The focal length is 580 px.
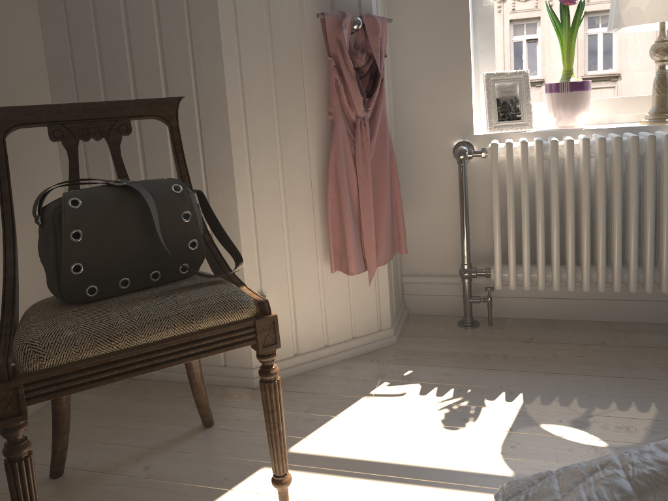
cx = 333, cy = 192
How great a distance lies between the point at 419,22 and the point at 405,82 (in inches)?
8.6

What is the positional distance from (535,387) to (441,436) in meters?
0.37

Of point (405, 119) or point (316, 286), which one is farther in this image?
point (405, 119)

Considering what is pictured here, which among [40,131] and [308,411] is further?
[40,131]

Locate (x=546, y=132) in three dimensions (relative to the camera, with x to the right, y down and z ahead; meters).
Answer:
(0.75, -0.21, 2.04)

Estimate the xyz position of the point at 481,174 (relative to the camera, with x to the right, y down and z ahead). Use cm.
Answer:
(55, -7, 213)

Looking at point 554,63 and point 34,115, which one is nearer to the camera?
point 34,115

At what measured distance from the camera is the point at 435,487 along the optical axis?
4.12ft

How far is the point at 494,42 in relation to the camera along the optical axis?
7.43 feet

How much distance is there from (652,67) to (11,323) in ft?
7.21

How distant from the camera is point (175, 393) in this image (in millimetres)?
1771

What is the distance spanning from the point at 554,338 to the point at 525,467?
2.45 ft

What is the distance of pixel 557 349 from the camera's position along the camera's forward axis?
6.17 feet

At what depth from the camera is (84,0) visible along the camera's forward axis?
5.67ft

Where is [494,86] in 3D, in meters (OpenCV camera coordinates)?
(0.59, -0.39, 2.11)

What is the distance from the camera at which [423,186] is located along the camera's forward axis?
219cm

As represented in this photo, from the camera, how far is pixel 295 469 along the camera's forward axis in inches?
53.4

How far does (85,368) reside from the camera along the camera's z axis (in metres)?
1.03

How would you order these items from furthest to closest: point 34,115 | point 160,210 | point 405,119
point 405,119, point 34,115, point 160,210

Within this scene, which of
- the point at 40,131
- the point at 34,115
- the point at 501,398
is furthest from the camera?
the point at 40,131

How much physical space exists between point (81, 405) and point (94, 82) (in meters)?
0.98

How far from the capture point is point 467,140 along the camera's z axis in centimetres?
212

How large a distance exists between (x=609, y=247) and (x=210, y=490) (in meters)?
1.48
